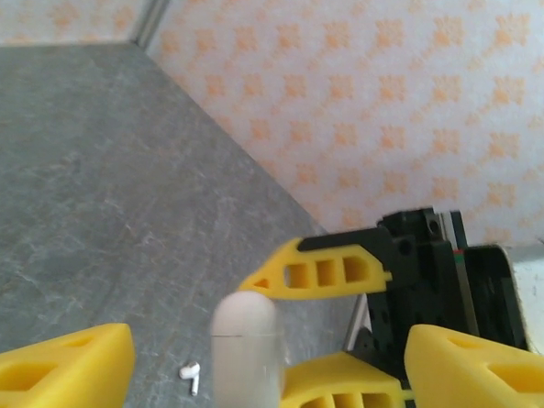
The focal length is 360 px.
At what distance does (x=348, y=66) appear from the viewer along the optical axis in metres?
0.68

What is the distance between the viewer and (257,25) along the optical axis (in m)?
0.71

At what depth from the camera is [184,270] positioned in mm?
485

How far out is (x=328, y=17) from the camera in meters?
0.66

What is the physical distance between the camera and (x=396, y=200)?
751 millimetres

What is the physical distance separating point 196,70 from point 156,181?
14.27 inches

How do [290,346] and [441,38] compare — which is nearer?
[290,346]

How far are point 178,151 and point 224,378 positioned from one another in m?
0.57

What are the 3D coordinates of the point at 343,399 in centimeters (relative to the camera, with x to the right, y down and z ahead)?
(2.9, 7.8, 14.3)

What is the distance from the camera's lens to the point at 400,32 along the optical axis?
631 millimetres

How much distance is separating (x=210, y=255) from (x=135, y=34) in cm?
55.9

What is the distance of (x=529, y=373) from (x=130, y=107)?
2.189 ft

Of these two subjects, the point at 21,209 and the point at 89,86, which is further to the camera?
the point at 89,86

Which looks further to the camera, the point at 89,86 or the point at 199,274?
the point at 89,86

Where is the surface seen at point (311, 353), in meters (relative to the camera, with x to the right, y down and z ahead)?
(0.058, 0.223, 0.535)

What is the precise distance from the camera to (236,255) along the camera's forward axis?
0.56 m

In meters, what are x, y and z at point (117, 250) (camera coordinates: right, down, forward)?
(-0.192, 0.058, 0.443)

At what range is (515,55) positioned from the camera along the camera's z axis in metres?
0.59

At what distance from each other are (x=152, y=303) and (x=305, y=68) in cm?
52.6

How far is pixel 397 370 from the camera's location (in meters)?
0.15

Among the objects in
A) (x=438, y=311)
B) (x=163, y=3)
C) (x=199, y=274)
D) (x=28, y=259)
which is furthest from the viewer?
(x=163, y=3)

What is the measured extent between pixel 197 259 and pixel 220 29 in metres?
0.50

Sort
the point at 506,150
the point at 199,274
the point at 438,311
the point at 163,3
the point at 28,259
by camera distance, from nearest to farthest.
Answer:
the point at 438,311
the point at 28,259
the point at 199,274
the point at 506,150
the point at 163,3
